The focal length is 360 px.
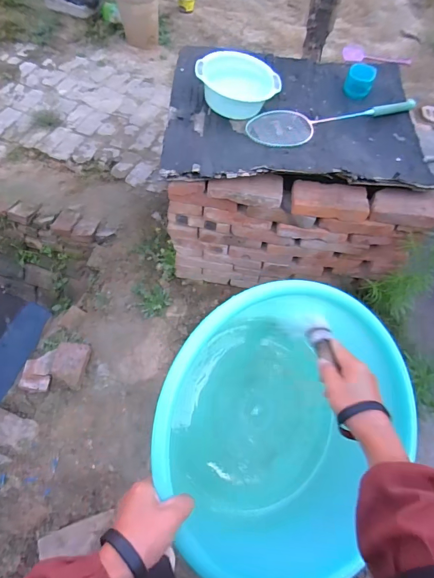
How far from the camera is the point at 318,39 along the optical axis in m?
1.392

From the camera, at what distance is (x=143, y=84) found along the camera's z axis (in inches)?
94.96

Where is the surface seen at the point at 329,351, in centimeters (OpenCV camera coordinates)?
(15.4, 8.6, 49.4)

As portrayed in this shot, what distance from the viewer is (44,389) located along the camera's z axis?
1.375m

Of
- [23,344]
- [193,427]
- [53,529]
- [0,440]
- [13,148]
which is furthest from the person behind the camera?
[13,148]

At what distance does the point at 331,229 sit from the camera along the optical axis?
3.864 feet

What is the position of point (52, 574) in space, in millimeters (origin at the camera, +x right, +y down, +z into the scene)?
(-146, 254, 320)

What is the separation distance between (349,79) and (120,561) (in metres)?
1.566

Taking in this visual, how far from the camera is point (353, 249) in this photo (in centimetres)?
124.2

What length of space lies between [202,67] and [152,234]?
76.0 centimetres

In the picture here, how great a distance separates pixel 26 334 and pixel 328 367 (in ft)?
6.048

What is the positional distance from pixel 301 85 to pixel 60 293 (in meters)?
1.512

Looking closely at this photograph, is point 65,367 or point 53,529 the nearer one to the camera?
point 53,529

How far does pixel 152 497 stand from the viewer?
0.388 meters

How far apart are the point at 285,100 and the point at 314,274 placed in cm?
67.6

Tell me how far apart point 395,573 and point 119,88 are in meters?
2.714

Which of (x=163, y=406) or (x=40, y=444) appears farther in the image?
(x=40, y=444)

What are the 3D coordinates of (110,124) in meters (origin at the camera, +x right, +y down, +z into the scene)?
(-0.640, -0.989, 2.160)

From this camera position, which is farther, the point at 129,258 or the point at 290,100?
the point at 129,258

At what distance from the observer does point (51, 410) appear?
1.358m

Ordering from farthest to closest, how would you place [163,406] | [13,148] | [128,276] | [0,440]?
[13,148], [128,276], [0,440], [163,406]

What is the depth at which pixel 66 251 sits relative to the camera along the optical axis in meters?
1.845

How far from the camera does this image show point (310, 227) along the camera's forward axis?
46.61 inches
